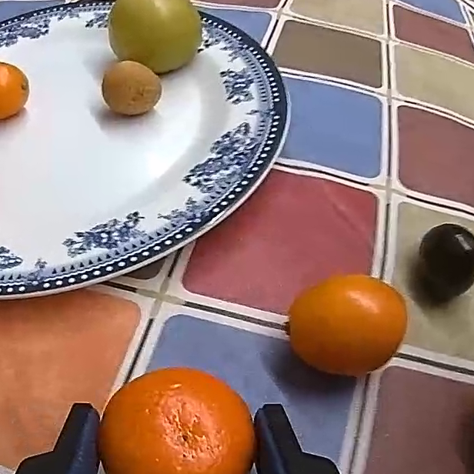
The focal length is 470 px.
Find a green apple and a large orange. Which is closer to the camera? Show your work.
Green apple: at (155, 28), depth ≈ 20.0 cm
Large orange: at (176, 445), depth ≈ 10.4 cm
Compare the depths: 10.4 < 20.0
Closer to the camera: large orange
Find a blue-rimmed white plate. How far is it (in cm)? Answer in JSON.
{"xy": [90, 159], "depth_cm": 19.6}
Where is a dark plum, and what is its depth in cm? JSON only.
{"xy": [449, 261], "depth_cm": 14.5}
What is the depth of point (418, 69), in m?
0.238
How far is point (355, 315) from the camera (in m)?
0.127
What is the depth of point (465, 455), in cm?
12.9
